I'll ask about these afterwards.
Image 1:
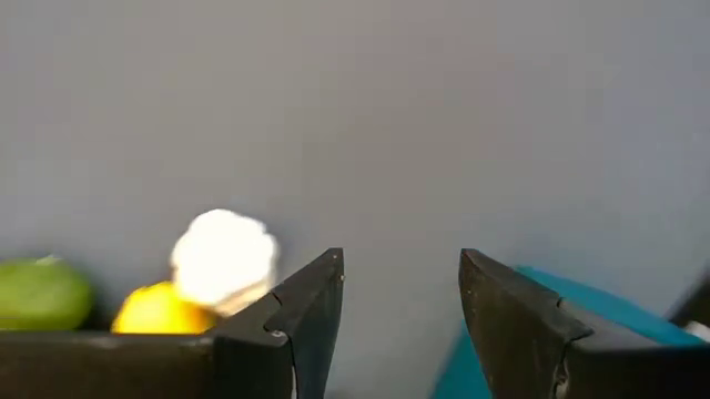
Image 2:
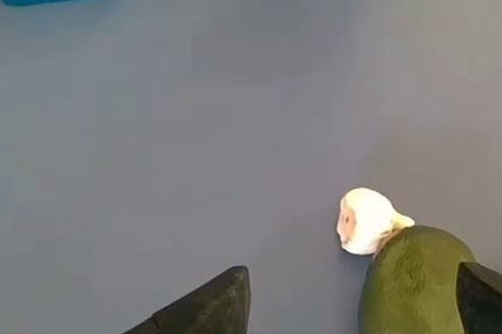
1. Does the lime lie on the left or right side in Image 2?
right
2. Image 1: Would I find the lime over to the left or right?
left
